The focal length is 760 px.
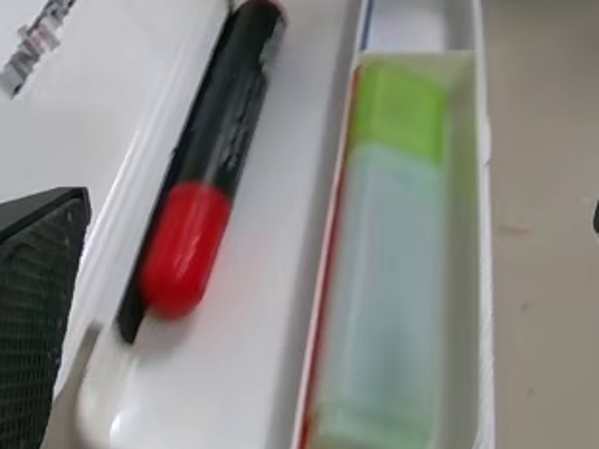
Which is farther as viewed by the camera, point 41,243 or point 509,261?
point 509,261

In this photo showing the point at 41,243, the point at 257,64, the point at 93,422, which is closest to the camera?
the point at 41,243

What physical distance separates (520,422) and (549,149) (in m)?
0.083

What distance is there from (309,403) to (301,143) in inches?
3.52

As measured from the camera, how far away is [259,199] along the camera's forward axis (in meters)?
0.212

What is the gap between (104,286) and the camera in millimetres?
178

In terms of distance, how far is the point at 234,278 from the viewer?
194 millimetres

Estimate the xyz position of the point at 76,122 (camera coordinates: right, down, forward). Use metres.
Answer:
(-0.057, -0.026, 0.191)

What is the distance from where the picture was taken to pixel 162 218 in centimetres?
18.6

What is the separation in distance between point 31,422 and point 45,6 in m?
0.138

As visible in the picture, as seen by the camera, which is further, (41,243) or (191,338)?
(191,338)

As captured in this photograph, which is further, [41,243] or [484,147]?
[484,147]

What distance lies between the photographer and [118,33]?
21.1 centimetres

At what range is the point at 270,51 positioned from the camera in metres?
0.228

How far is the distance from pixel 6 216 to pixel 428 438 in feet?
0.328

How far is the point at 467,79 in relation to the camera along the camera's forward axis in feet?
0.710

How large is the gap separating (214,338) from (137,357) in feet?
0.060

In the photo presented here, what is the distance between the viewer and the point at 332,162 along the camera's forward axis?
0.719ft

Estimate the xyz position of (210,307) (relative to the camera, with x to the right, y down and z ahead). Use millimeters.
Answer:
(-22, 20, 188)

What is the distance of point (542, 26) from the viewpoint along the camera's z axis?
24.5cm

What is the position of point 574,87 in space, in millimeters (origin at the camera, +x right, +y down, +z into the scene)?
(82, -41, 226)

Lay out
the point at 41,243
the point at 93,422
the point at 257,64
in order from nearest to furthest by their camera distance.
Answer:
the point at 41,243
the point at 93,422
the point at 257,64
